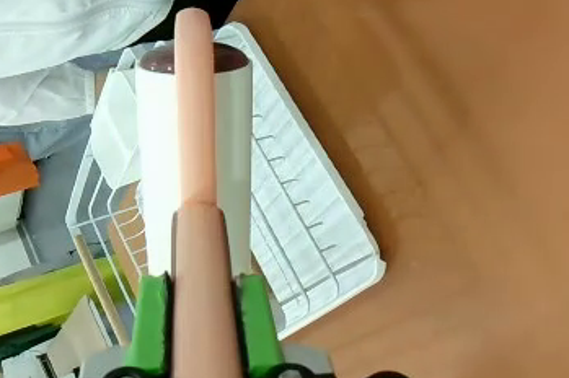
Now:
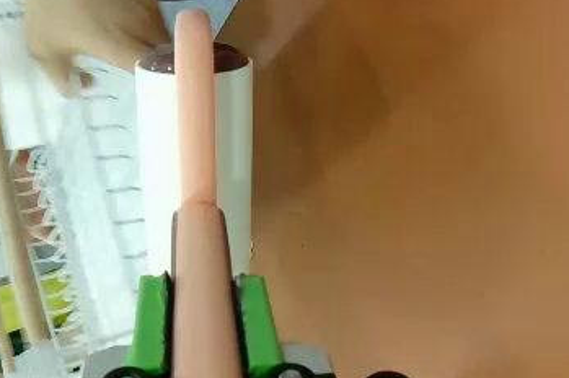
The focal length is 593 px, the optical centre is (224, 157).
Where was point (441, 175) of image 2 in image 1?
[441, 176]
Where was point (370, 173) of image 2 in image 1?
[371, 174]
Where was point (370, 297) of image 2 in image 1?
[371, 298]
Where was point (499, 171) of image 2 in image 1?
[500, 173]
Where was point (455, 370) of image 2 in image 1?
[456, 371]
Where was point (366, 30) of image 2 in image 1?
[366, 31]
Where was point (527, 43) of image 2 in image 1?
[528, 45]
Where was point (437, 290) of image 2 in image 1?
[438, 291]
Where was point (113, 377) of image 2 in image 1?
on the gripper
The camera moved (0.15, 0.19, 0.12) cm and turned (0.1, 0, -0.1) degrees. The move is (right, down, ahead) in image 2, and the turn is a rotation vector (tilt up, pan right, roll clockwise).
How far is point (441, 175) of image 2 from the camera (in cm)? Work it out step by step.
In image 1: (441, 176)
Lens distortion: too large to triangulate
Depth by eye ≈ 46.6 cm
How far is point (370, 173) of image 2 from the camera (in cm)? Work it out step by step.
In image 1: (371, 174)
Lens distortion: small
Without the rotation = (371, 174) rotated by (-0.1, 0, 0.1) degrees = (371, 175)
Shift in y = 175 - 173 = 2 px, too small to triangulate
Depth by eye ≈ 53.4 cm
